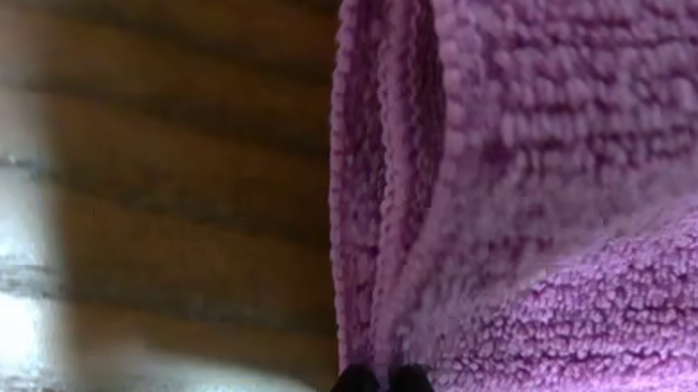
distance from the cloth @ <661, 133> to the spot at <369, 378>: 5.4 centimeters
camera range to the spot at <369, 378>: 8.8 centimeters
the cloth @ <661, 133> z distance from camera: 7.4 centimeters
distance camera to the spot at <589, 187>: 7.6 centimeters
